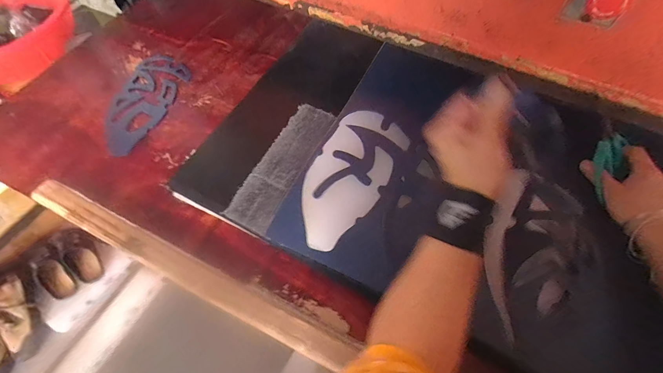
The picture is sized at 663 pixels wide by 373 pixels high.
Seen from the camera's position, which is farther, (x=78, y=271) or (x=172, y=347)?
(x=172, y=347)

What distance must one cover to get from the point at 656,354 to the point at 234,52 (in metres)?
0.771

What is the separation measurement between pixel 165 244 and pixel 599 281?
545mm

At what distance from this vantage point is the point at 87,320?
1019mm

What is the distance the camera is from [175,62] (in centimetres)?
60.9

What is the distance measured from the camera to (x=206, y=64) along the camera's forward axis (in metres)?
0.605

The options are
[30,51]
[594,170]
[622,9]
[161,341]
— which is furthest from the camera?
[161,341]

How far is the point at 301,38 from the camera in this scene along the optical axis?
1.936ft

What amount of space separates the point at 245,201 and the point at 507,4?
43.3 centimetres

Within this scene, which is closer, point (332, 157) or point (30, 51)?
point (332, 157)

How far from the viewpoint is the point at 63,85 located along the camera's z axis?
1.870ft

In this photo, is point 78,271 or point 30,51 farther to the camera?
point 78,271

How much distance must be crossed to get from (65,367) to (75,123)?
1.007 m

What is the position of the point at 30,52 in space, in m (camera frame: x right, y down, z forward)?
(-0.783, -0.348, 0.806)

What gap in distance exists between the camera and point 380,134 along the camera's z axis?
46.7cm

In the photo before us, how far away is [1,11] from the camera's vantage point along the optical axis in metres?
0.846

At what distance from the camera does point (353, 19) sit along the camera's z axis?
48.2 cm

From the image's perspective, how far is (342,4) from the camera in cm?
48.2

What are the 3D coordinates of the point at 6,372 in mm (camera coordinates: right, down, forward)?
(-984, 564, 940)

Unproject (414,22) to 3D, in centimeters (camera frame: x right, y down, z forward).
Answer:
(12.2, -24.2, 45.8)

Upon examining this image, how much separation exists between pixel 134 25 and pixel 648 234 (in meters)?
0.936

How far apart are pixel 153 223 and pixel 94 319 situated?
0.915 m

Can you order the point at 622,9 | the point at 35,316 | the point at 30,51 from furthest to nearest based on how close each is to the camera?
the point at 35,316
the point at 30,51
the point at 622,9
